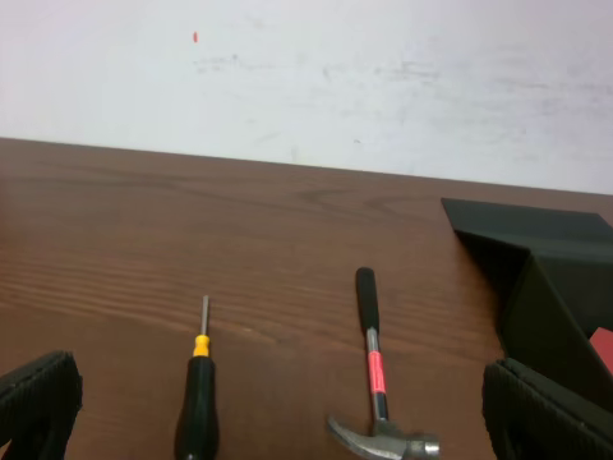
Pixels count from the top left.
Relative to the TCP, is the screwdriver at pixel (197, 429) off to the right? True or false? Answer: false
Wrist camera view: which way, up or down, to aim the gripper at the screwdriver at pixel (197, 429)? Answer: down
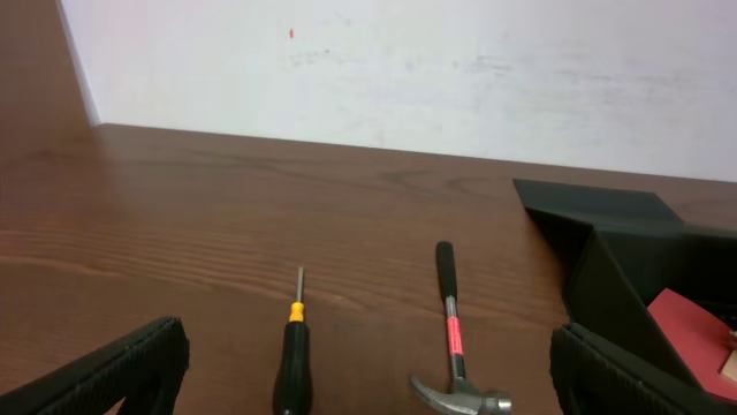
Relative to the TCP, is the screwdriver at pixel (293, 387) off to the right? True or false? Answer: false
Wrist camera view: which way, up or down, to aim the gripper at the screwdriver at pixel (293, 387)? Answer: down
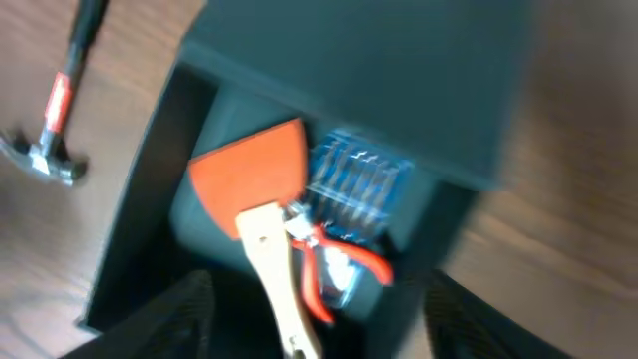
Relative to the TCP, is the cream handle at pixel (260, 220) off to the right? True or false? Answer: false
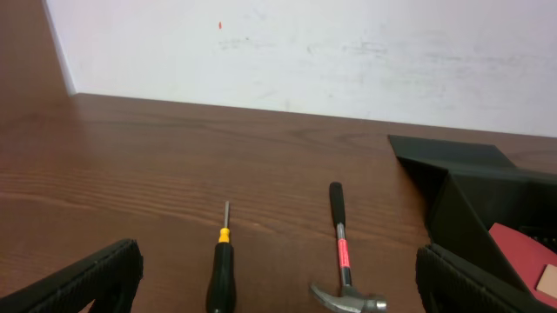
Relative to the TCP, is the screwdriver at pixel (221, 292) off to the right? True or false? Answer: false
